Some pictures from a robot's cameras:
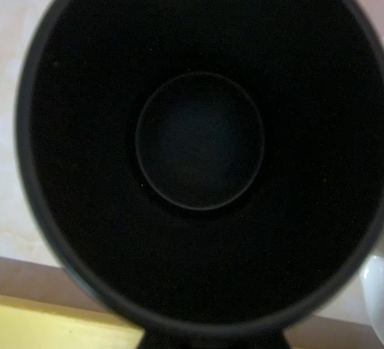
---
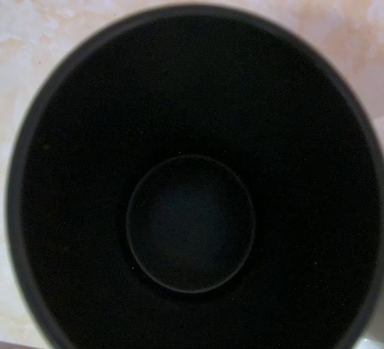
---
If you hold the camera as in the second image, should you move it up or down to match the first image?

down

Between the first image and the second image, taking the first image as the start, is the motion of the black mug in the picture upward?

no

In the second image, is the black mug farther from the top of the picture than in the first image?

yes

